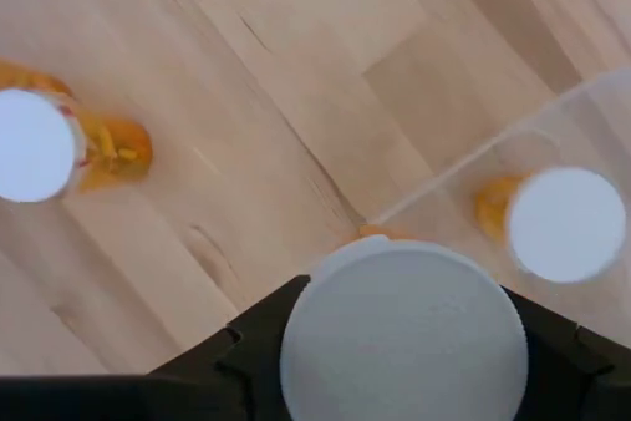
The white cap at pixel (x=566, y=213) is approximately 0.044m in width.
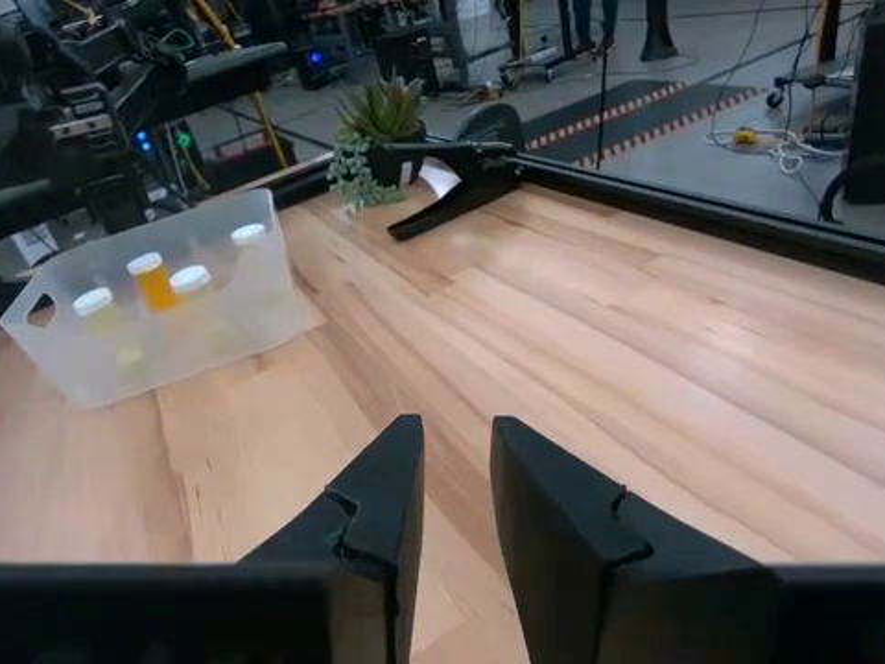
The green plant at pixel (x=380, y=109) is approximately 0.090m in width.
